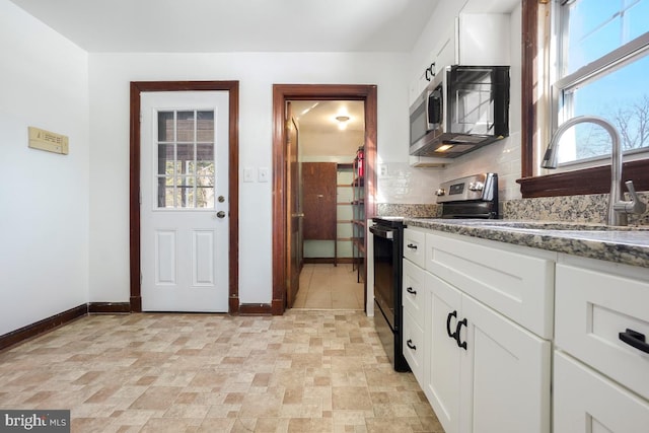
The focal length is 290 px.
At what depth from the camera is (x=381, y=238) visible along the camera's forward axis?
72.8 inches

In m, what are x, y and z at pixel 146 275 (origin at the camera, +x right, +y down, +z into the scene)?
(-1.60, 0.53, 2.57)

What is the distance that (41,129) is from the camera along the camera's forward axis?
7.00 ft

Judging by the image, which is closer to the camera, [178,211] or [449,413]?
[449,413]

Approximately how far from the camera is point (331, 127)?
467 centimetres

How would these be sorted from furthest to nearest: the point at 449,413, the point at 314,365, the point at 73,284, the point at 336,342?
the point at 73,284, the point at 336,342, the point at 314,365, the point at 449,413

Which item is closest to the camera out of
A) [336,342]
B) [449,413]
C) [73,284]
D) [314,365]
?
[449,413]

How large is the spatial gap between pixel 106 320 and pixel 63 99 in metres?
1.85

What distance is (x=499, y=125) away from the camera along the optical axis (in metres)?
1.56

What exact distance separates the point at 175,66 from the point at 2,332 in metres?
2.34

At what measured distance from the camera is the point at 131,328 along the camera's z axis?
2250mm

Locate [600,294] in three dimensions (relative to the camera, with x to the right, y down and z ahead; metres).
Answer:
(0.45, 0.13, 0.46)

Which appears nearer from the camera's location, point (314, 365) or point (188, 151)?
point (314, 365)

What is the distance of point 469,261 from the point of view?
35.4 inches

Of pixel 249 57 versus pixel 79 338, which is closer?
pixel 79 338

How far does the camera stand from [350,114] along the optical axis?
407 centimetres

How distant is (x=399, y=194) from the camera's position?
8.38 feet

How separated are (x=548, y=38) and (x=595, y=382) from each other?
1535 mm

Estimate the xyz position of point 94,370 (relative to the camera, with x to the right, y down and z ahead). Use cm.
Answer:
(-131, 88, 163)

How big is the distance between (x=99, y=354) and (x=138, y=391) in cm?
63

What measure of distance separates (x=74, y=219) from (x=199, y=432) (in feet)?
7.29

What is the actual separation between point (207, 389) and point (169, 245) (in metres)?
1.50

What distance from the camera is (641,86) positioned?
1.00 m
